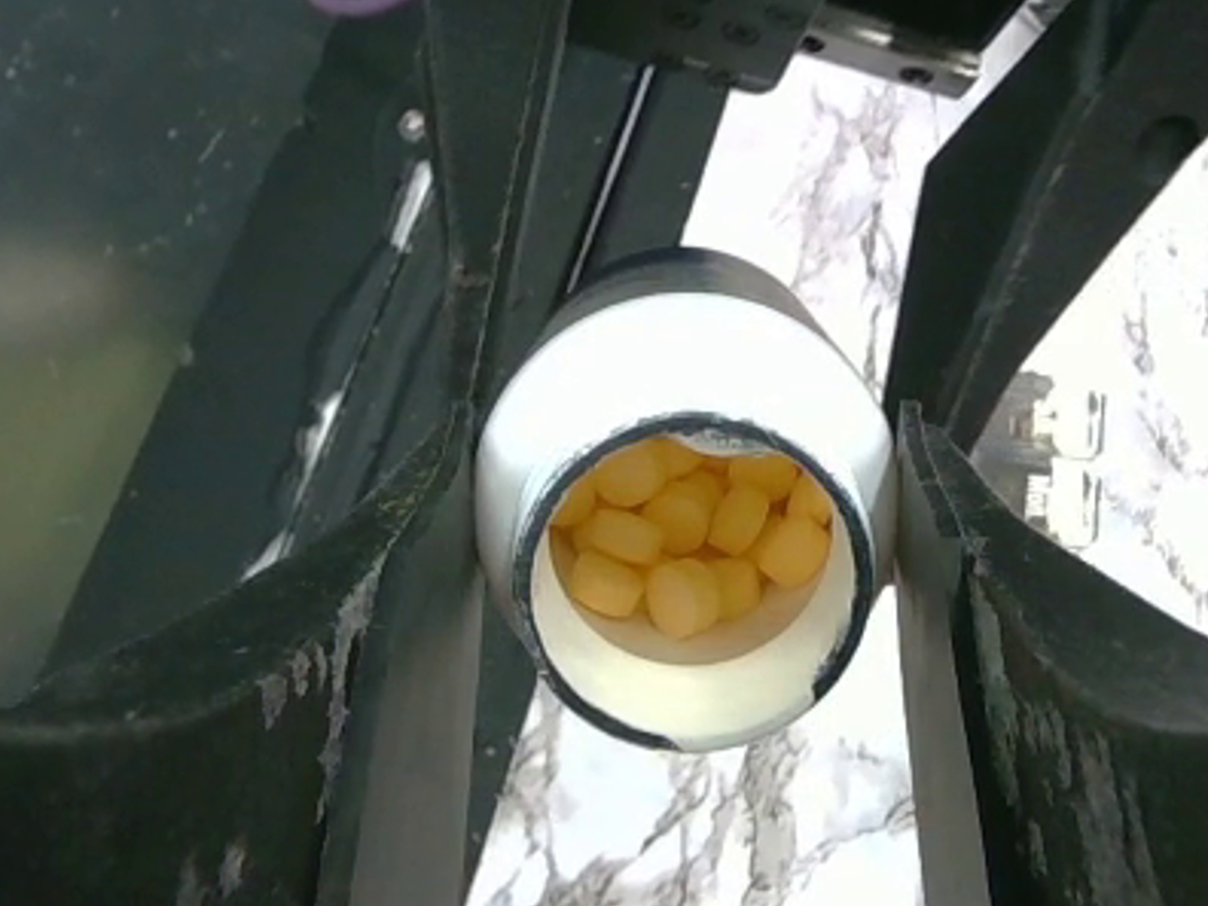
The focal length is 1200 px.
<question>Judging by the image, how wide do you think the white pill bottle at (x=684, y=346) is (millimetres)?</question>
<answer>46 millimetres</answer>
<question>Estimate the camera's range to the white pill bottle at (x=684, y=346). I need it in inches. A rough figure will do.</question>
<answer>5 inches</answer>
